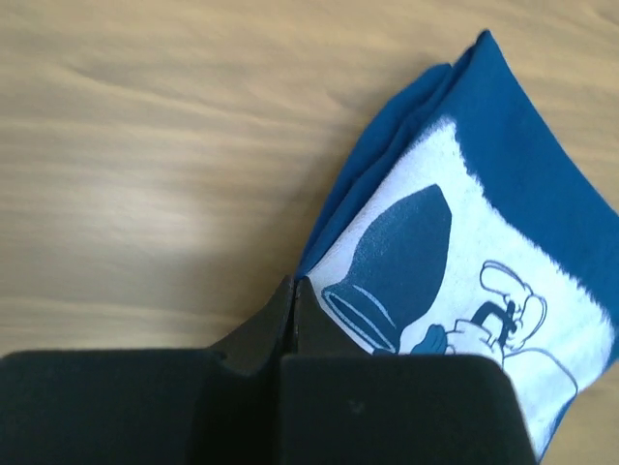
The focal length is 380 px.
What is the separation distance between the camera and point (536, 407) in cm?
19.5

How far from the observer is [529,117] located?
190mm

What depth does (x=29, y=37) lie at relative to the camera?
0.548 ft

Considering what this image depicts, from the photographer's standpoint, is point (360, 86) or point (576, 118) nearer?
point (360, 86)

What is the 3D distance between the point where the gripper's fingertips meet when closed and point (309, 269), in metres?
0.009

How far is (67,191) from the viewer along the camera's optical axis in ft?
0.58

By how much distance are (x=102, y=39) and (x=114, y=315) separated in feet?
0.43

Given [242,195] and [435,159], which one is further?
[242,195]

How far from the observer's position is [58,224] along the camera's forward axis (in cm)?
17.6

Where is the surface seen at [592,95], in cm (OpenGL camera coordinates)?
(17.2, 8.7, -22.9)

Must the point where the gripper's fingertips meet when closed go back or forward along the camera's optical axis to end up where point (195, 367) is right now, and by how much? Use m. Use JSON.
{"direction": "back", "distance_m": 0.114}

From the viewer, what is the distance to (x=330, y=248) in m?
0.16

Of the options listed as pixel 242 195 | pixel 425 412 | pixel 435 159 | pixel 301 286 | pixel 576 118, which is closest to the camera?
pixel 425 412

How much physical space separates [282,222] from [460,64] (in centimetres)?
11.6

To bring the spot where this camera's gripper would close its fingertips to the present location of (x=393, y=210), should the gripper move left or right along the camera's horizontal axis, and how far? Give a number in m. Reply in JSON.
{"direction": "right", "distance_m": 0.042}

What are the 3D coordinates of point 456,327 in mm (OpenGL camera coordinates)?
(68, -42, -177)

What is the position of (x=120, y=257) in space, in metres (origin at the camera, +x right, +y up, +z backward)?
(-0.093, -0.010, -0.183)

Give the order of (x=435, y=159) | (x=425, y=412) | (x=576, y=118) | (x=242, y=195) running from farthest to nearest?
(x=576, y=118), (x=242, y=195), (x=435, y=159), (x=425, y=412)

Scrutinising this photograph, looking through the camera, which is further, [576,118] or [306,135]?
[576,118]

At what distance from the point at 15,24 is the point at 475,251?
0.23 metres

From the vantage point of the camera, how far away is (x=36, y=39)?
0.550ft

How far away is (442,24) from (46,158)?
8.36 inches

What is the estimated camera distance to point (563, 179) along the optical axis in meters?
0.20

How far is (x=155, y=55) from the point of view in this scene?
0.584ft

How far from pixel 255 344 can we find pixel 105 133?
0.15 metres

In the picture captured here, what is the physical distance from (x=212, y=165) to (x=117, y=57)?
0.07 m

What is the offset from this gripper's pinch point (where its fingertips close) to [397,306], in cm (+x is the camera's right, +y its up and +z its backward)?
(4.4, -1.2, -1.6)
